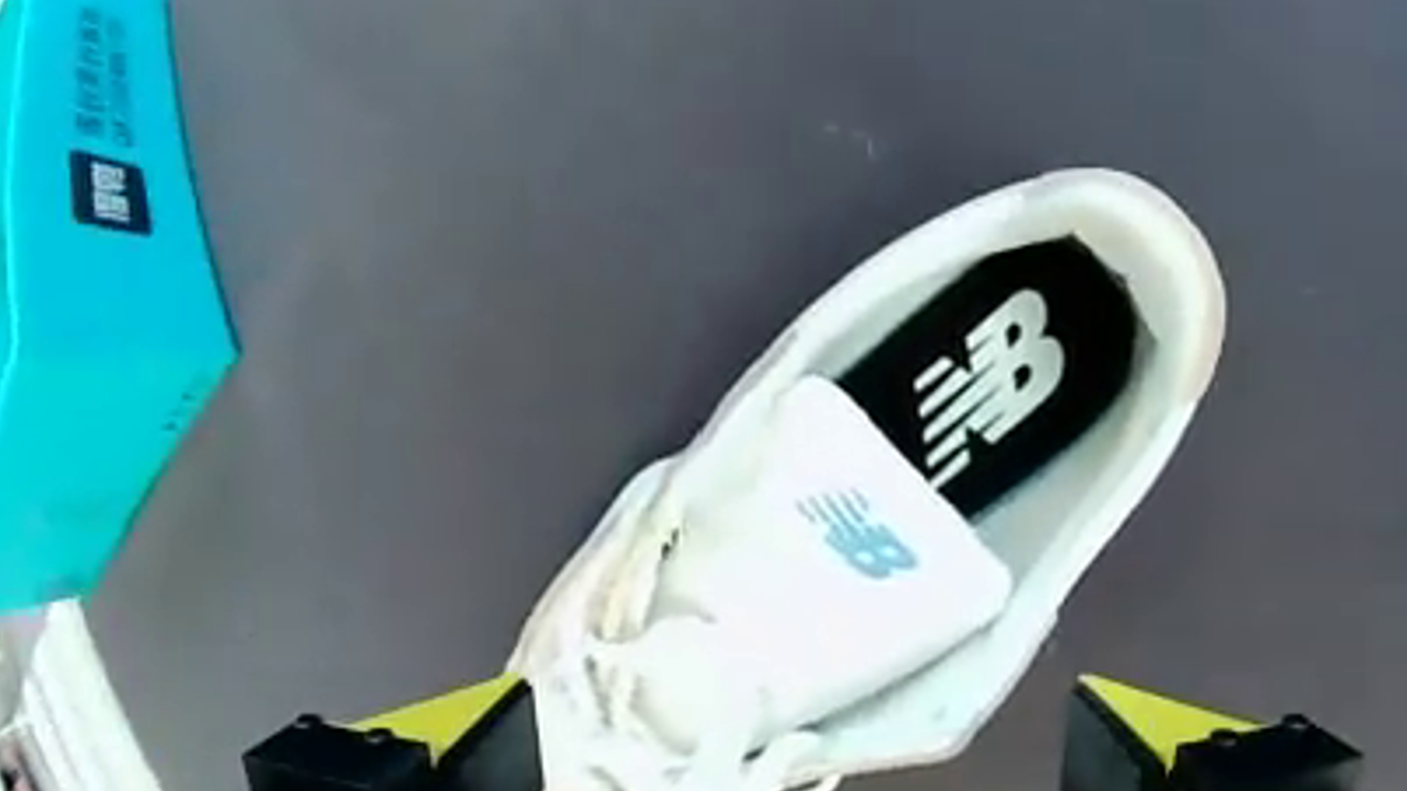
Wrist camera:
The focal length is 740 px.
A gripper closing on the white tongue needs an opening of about 6.0cm.
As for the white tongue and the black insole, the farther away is the black insole.
